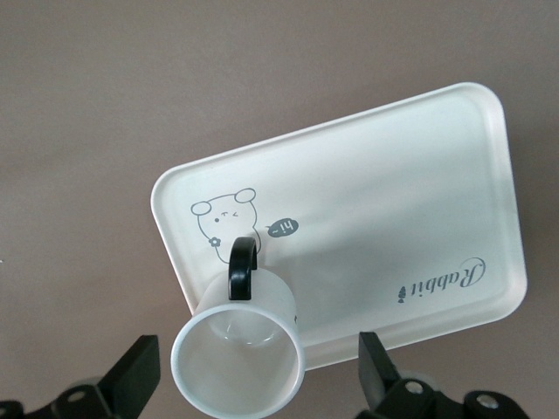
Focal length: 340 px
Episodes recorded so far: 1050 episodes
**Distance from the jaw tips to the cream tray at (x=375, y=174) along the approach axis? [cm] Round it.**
14cm

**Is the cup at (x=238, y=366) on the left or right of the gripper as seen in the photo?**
left

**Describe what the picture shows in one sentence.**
A white cup with a black handle sits at the edge of a white tray printed with a cartoon animal and the word "Rabbit", on a brownish-grey surface, with black gripper jaws at the bottom of the view.

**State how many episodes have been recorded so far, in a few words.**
1050 episodes

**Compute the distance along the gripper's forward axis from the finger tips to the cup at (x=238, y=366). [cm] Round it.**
13cm

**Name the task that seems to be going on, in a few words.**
Moving a cup onto or off a tray

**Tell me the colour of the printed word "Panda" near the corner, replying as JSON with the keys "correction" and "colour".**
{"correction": "the printed word is Rabbit, not Panda", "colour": "grey"}

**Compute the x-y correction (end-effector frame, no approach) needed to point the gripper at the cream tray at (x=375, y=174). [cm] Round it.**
9cm right / 8cm up

